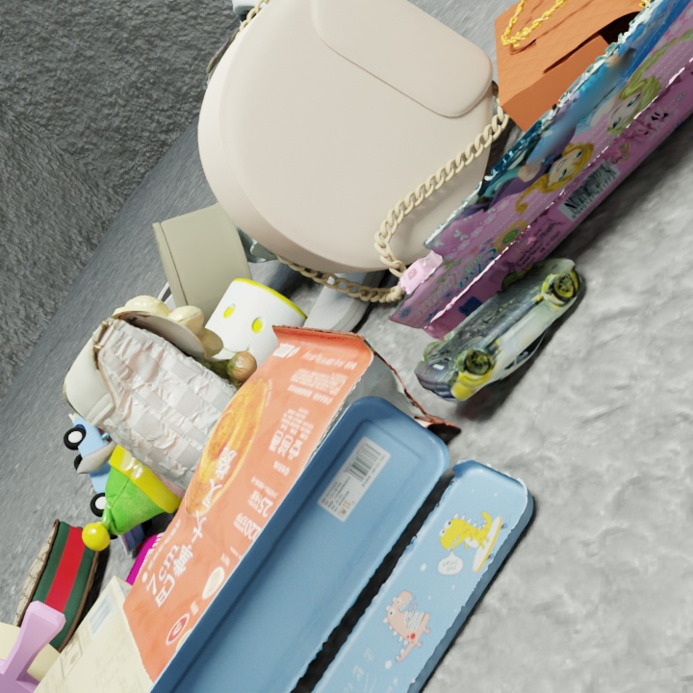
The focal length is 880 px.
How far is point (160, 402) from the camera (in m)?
0.627
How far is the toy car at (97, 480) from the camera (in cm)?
85.6
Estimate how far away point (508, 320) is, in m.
0.471
